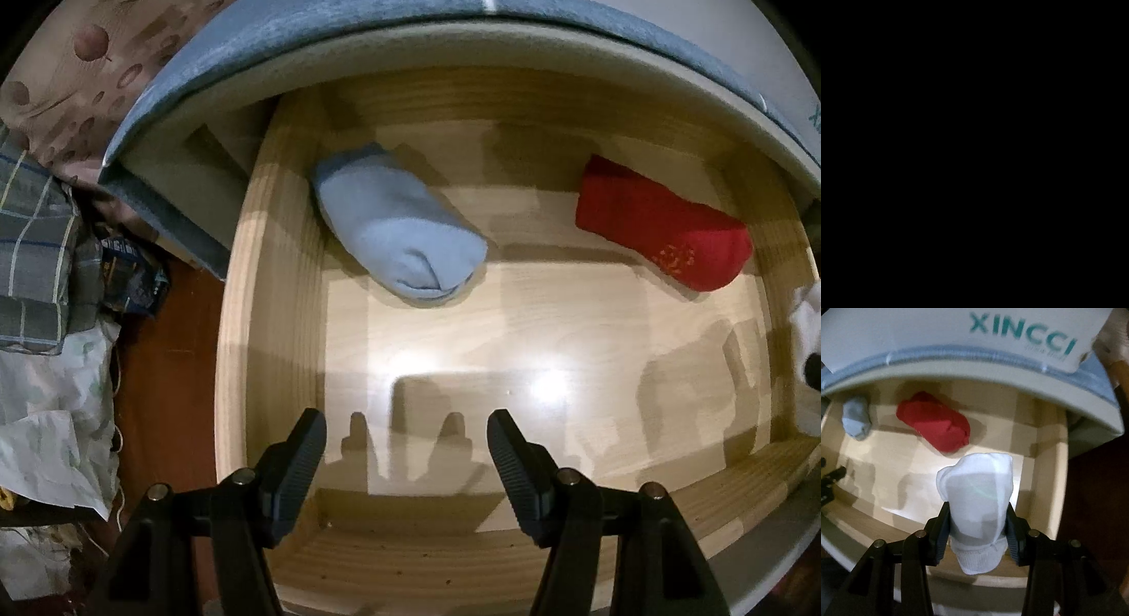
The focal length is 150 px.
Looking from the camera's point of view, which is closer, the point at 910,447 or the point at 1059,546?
the point at 1059,546

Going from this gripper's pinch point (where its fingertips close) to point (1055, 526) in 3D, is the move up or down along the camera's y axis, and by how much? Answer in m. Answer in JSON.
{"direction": "down", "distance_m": 0.032}

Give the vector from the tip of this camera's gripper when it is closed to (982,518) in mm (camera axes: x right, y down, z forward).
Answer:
(2, -2, -33)

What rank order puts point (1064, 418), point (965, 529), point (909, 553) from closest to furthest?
point (909, 553) < point (965, 529) < point (1064, 418)

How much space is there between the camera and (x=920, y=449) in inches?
9.95

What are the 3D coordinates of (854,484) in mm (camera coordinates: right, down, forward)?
(-262, 46, 231)

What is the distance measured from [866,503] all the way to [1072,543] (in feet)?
1.06

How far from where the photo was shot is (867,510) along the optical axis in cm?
22.0

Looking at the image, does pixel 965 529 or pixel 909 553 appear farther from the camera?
pixel 965 529

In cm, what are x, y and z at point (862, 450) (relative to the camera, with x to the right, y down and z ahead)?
(-25.0, -2.8, 24.9)

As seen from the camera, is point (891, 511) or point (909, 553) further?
point (891, 511)

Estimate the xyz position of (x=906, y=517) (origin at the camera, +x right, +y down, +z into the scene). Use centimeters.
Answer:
(-12.0, 9.6, 22.1)

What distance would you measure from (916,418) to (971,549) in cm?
18.8

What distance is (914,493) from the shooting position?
0.23 meters

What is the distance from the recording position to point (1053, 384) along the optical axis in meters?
0.10

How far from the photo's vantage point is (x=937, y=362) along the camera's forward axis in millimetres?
106

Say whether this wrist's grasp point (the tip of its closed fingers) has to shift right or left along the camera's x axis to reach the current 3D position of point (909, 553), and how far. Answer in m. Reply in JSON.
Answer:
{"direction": "left", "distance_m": 0.035}

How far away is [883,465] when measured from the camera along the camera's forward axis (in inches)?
9.61

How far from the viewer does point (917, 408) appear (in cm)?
19.9

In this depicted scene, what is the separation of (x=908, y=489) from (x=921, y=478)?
3.3cm

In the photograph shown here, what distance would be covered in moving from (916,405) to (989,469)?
0.17m

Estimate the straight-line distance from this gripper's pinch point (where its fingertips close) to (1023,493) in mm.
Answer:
124

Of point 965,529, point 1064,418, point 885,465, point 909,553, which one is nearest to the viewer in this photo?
point 909,553

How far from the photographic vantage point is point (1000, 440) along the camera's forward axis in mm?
242

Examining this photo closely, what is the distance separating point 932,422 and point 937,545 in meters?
0.17

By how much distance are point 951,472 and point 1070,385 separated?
0.14 meters

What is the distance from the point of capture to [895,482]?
0.24 m
